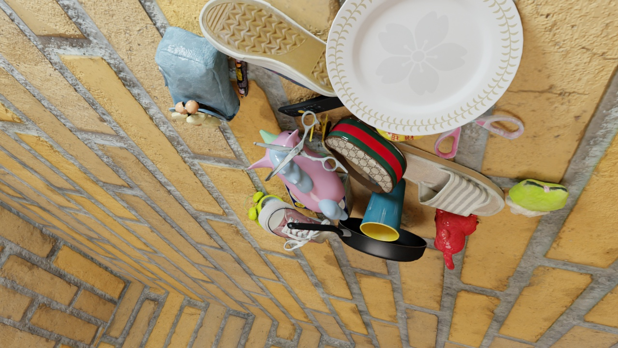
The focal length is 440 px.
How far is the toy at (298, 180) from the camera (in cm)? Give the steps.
Opposite edges: (259, 132), (345, 201)
True size across the line of sight ≈ 21.0 cm
Size in pixels = √((345 - 259)² + (201 - 132)²) = 110 px
Distance from the camera = focal length · true size / size in pixels = 440 · 21.0 / 110 = 84.0 cm
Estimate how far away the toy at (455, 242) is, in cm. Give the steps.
Opposite edges: (451, 212), (451, 269)
True size across the line of sight ≈ 11.9 cm
Size in pixels = 269 - 212 = 57 px
Distance from the camera = focal length · true size / size in pixels = 440 · 11.9 / 57 = 91.9 cm
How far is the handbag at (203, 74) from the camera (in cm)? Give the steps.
Opposite edges: (168, 27), (231, 120)
True size across the line of sight ≈ 18.7 cm
Size in pixels = √((231 - 168)² + (120 - 27)²) = 112 px
Distance from the camera = focal length · true size / size in pixels = 440 · 18.7 / 112 = 73.5 cm
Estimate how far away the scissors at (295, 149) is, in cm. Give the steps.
Opposite edges: (255, 145), (313, 112)
True size across the line of sight ≈ 11.5 cm
Size in pixels = √((313 - 255)² + (145 - 112)²) = 67 px
Distance from the camera = focal length · true size / size in pixels = 440 · 11.5 / 67 = 75.5 cm
